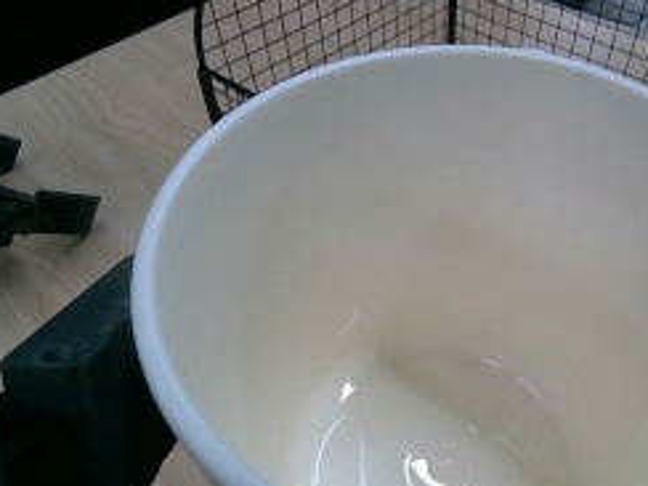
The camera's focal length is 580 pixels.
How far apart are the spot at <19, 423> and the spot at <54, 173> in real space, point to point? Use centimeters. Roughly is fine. 38 cm
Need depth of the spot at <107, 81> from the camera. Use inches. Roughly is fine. 19 in
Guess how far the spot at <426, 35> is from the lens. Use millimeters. 488 mm
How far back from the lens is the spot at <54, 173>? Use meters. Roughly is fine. 0.41 m
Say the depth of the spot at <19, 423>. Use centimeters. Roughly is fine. 7 cm
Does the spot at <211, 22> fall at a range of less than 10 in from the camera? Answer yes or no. no
